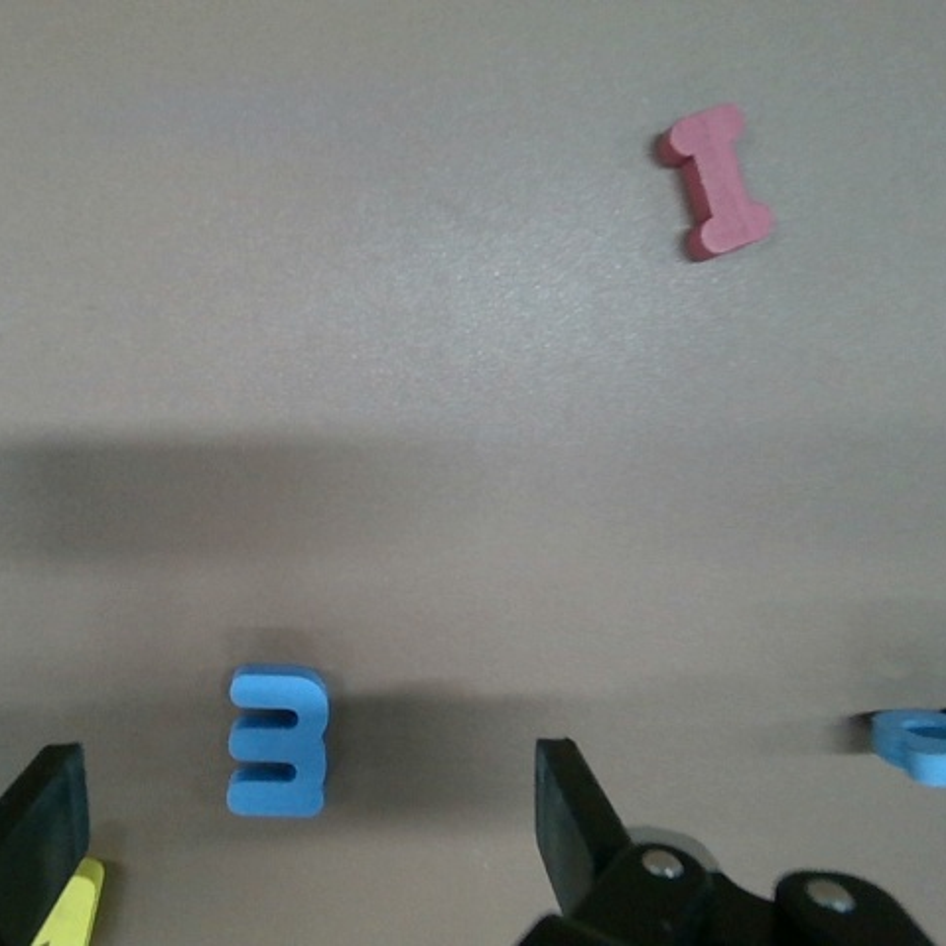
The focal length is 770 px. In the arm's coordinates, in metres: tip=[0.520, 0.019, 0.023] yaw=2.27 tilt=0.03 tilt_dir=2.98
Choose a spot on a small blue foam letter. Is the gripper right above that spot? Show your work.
Small blue foam letter: pixel (276, 738)
Spot straight below the gripper: (316, 716)
Offset right in the image ≈ -0.009 m
Offset up in the image ≈ -0.005 m
Image right, in the arm's axes = (cos(yaw), sin(yaw)) = (cos(2.27), sin(2.27)) = (-0.644, 0.765)
Image up, in the arm's axes = (-sin(yaw), cos(yaw)) = (-0.765, -0.644)
Move = offset right × image right + offset up × image up = -0.009 × (-0.644, 0.765) + (-0.005) × (-0.765, -0.644) = (0.010, -0.004) m
New position = tip + move = (0.520, 0.019) + (0.010, -0.004) = (0.530, 0.015) m
Distance to move = √(0.010² + (-0.004)²) = 0.011 m
Lined up (within 0.02 m)? 0.011 < 0.02, so yes
